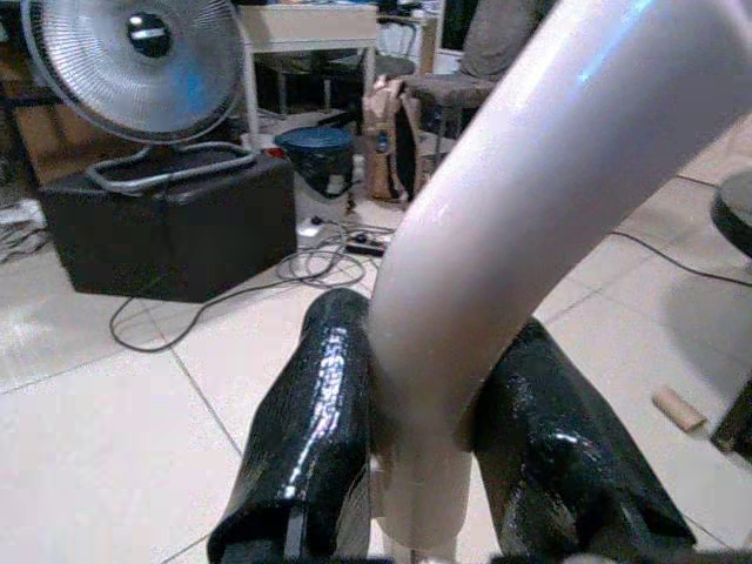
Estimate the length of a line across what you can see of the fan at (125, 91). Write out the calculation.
Actual span ≈ 37.5 cm
Opposite edges: (63, 99), (241, 78)
Span in the image = sqrt((241 - 63)^2 + (99 - 78)^2) = 179 px
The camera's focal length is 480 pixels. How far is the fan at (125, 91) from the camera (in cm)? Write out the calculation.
Depth = focal length * actual span / span in the image = 480 * 37.5 / 179 = 100.6 cm
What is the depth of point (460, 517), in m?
0.10
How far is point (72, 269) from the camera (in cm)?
115.1
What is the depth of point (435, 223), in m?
0.06
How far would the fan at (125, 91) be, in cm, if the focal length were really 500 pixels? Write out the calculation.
Depth = focal length * actual span / span in the image = 500 * 37.5 / 179 = 104.7 cm
